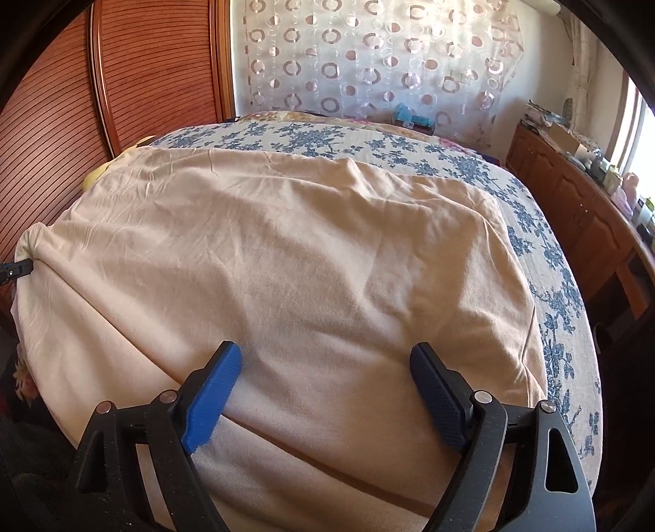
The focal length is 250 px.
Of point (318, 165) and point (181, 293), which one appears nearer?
point (181, 293)

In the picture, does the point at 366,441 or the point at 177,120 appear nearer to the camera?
the point at 366,441

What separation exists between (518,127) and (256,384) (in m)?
2.346

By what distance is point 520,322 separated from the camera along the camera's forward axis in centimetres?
10.5

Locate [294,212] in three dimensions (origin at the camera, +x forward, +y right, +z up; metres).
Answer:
(0.174, -0.021, 0.048)

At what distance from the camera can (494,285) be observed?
0.396 ft

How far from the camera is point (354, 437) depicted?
8.4 centimetres

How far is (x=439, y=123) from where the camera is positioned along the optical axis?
1.571 m

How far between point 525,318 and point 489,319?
30 mm

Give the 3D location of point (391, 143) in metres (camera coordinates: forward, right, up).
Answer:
(0.307, 0.091, 0.189)

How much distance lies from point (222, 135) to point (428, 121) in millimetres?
1812

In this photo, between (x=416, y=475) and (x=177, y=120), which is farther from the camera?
(x=177, y=120)

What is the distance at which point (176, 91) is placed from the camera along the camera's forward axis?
73.5 cm

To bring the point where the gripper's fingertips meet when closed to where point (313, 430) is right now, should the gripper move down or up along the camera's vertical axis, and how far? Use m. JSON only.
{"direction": "down", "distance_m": 0.022}

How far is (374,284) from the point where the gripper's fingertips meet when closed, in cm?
4.3

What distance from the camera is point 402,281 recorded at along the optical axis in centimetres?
13.4

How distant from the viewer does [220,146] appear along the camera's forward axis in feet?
0.948

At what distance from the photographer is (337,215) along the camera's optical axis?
17.0 cm

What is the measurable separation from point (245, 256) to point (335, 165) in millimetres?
126

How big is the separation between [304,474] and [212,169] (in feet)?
0.909

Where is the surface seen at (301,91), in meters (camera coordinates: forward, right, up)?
(1.663, -0.198, 1.549)

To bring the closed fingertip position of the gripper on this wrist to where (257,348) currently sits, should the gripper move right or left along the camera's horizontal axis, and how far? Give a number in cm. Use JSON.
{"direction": "left", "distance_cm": 3.2}

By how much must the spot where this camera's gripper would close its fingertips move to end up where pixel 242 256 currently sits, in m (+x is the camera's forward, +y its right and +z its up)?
(0.016, -0.050, 0.050)

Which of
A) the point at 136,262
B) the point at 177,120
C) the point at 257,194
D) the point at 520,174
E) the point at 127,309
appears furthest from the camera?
the point at 520,174

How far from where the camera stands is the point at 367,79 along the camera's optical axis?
4.860 ft

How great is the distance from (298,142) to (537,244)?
0.987 ft

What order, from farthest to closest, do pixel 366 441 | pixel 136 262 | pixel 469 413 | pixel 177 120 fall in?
1. pixel 177 120
2. pixel 136 262
3. pixel 366 441
4. pixel 469 413
